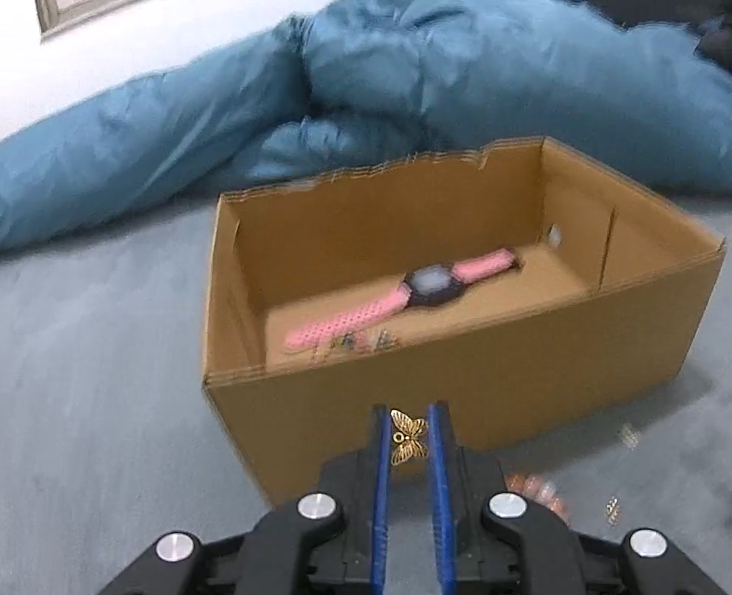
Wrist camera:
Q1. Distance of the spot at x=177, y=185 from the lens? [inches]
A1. About 25.2 in.

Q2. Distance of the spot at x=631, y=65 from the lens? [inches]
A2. About 16.4 in.

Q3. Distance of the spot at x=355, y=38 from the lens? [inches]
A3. About 21.3 in.

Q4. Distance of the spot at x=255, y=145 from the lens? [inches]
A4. About 26.1 in.

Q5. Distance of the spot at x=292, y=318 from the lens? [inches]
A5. About 15.6 in.

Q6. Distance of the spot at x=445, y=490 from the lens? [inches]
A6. About 3.3 in.

